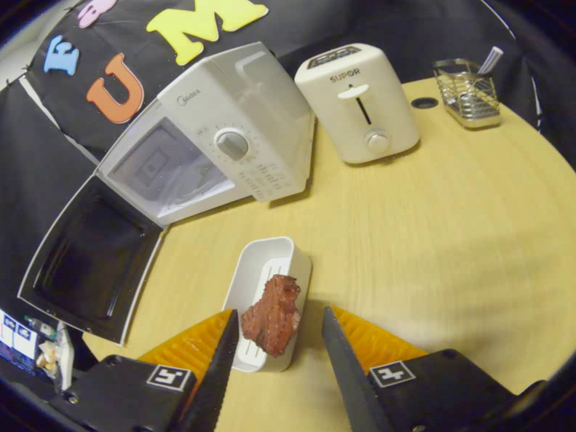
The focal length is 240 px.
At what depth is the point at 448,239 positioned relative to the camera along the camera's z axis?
180 millimetres

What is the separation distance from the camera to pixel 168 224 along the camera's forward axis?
1.712 feet

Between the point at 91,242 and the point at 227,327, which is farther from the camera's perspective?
the point at 91,242

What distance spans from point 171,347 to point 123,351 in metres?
0.42

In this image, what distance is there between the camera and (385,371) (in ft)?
0.21

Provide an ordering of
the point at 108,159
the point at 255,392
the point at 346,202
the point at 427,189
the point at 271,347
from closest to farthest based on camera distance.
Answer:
the point at 271,347
the point at 255,392
the point at 427,189
the point at 346,202
the point at 108,159

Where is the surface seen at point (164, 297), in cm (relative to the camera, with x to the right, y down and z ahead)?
(-21.9, 16.6, 35.0)

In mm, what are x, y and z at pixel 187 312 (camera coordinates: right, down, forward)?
(-147, 164, 295)

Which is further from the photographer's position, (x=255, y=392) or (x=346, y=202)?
(x=346, y=202)

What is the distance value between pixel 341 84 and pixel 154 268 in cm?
51.4

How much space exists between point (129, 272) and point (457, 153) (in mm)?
619

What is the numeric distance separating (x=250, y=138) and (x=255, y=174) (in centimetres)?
6.1

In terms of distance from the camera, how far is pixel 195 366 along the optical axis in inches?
2.89

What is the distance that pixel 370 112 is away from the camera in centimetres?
24.0

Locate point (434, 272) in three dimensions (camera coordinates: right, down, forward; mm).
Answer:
(130, 55, 169)

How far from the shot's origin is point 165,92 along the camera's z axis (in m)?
0.21

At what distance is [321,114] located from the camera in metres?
0.27

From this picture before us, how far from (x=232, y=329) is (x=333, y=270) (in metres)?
0.14

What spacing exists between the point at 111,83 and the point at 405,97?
993mm

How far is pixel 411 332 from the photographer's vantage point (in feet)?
0.48

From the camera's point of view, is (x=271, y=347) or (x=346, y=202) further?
(x=346, y=202)

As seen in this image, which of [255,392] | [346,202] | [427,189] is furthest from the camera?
[346,202]

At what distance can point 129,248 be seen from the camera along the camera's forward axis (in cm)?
42.0
